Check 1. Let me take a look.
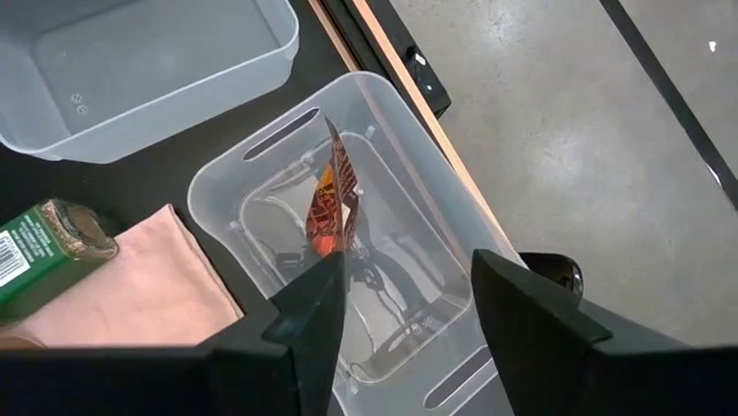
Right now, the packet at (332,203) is 12.0 centimetres from the gripper tips.
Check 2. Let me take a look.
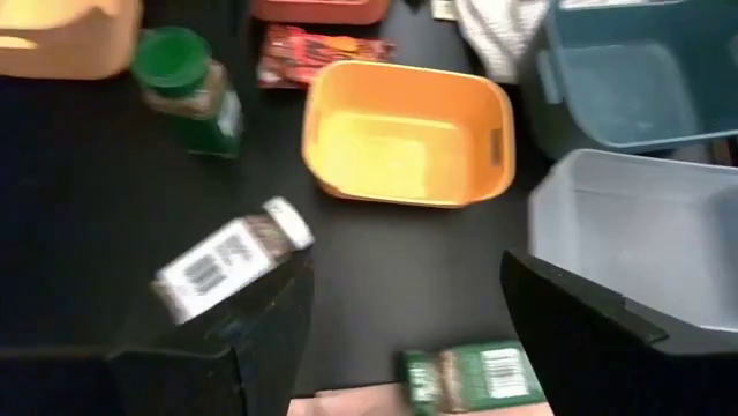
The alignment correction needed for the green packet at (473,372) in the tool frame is 6.0 centimetres to the right and 13.7 centimetres down.
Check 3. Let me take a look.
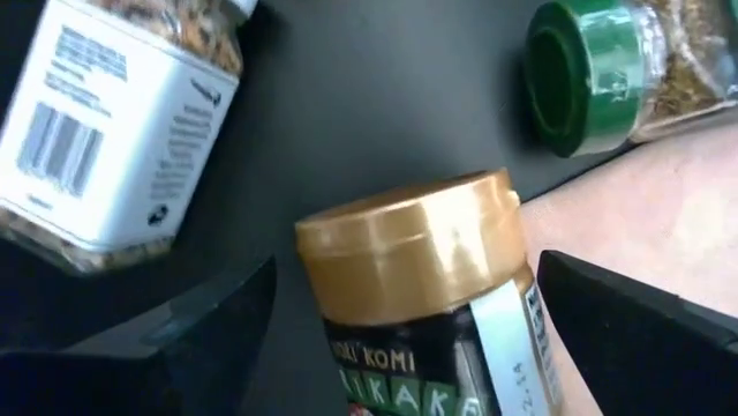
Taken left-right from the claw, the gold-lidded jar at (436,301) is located 0.4 centimetres to the right.
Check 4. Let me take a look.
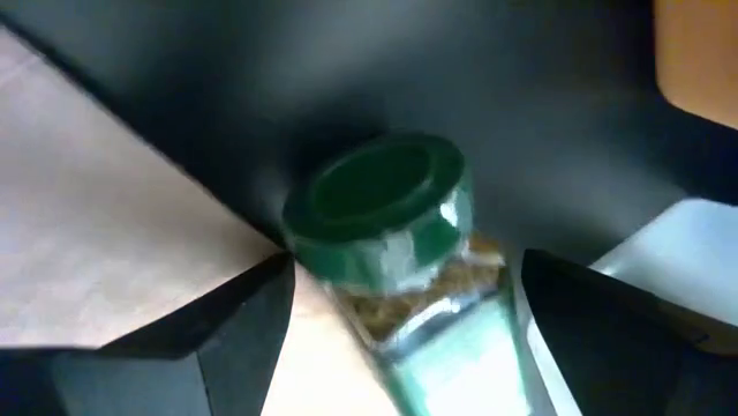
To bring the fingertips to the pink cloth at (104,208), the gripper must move 7.4 centimetres to the left, 2.4 centimetres up and 1.2 centimetres back.
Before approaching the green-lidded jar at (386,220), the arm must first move 0.7 centimetres to the left and 2.6 centimetres up.
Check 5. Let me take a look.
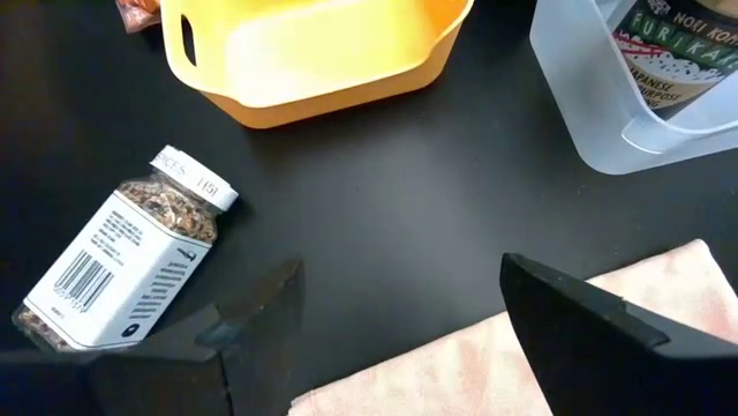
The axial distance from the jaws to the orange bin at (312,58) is 16.7 centimetres.
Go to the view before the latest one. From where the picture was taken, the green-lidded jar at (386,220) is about 7.9 centimetres away.
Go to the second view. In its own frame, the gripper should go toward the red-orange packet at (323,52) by 5.4 centimetres to the left and 6.9 centimetres up.
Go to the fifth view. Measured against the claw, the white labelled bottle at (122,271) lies left.
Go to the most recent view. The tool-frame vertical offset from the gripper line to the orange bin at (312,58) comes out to 6.1 centimetres up.
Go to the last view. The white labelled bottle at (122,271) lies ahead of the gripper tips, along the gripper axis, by 5.5 centimetres.
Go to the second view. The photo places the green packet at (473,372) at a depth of 25.1 centimetres.
